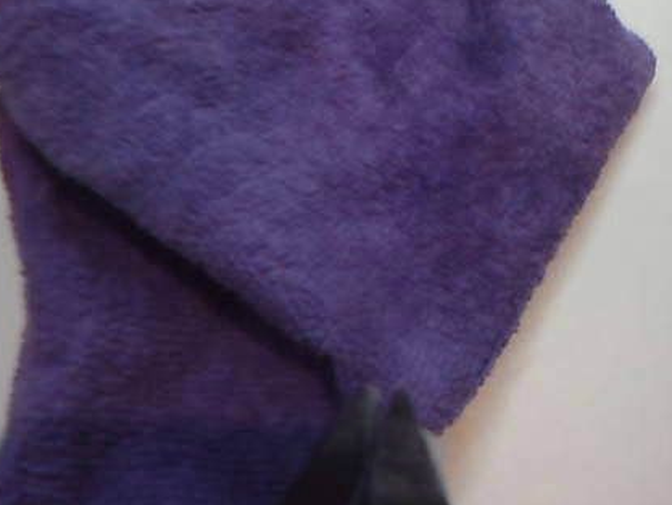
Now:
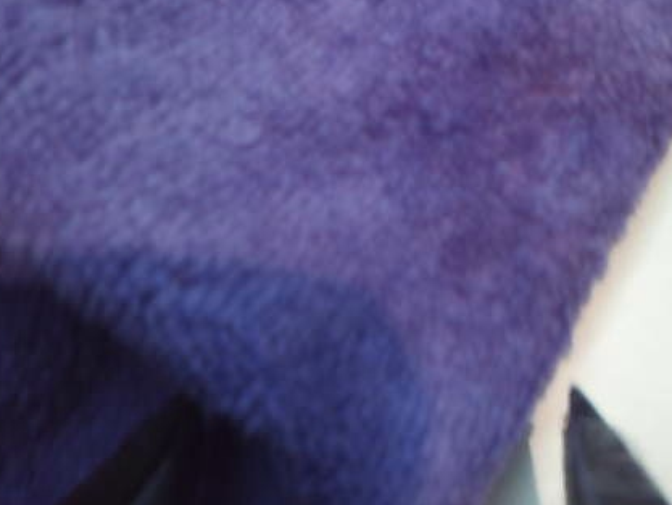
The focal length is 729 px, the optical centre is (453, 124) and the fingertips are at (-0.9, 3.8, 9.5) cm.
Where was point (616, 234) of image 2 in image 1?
[549, 252]
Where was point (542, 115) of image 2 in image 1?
[500, 175]
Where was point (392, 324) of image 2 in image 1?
[402, 306]
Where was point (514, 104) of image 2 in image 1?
[482, 168]
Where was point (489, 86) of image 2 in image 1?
[465, 157]
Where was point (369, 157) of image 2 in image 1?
[386, 203]
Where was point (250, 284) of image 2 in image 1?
[319, 271]
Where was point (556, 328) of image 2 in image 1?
[509, 311]
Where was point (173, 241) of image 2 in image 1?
[276, 243]
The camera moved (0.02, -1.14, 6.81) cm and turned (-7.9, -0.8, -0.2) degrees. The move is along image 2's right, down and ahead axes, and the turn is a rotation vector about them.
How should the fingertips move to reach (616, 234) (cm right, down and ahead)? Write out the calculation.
Same point in image 1: (549, 252)
Lens distortion: small
Without the rotation = (549, 252) rotated by (7.9, 0.8, 0.2) degrees = (558, 151)
Disparity in y = 151 − 234 = -83 px
Pixels from centre = 151 − 124 = 27 px
Depth = (focal length × move down − pixels from centre × move ahead) / disparity = (729 × (-1.14) − 27 × 6.81) / (-83) = (-831.06 − 183.87) / (-83) = -1014.93 / (-83) = 12.2 cm
Right of the camera = (x − centre x) × depth / focal length = (616 − 453) × 12.2 / 729 = 2.7 cm
Down from the camera = (y − centre y) × depth / focal length = (234 − 124) × 12.2 / 729 = 1.8 cm
Offset = (right, down, depth) − fingertips = (2.7, 1.8, 12.2) − (-0.9, 3.8, 9.5) = (3.6, -2.0, 2.7) cm
Would the fingertips close on that exact spot? no
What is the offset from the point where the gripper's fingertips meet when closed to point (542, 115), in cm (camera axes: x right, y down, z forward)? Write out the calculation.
Same point in image 1: (500, 175)
Lens distortion: small
Without the rotation = (500, 175) rotated by (7.9, 0.8, 0.2) degrees = (510, 75)
Disparity in y = 75 − 115 = -40 px
Pixels from centre = 75 − 124 = -49 px
Depth = (focal length × move down − pixels from centre × move ahead) / disparity = (729 × (-1.14) − (-49) × 6.81) / (-40) = (-831.06 − (-333.69)) / (-40) = -497.37 / (-40) = 12.4 cm
Right of the camera = (x − centre x) × depth / focal length = (542 − 453) × 12.4 / 729 = 1.5 cm
Down from the camera = (y − centre y) × depth / focal length = (115 − 124) × 12.4 / 729 = -0.2 cm
Offset = (right, down, depth) − fingertips = (1.5, -0.2, 12.4) − (-0.9, 3.8, 9.5) = (2.4, -4.0, 2.9) cm
Would the fingertips close on that exact spot? no
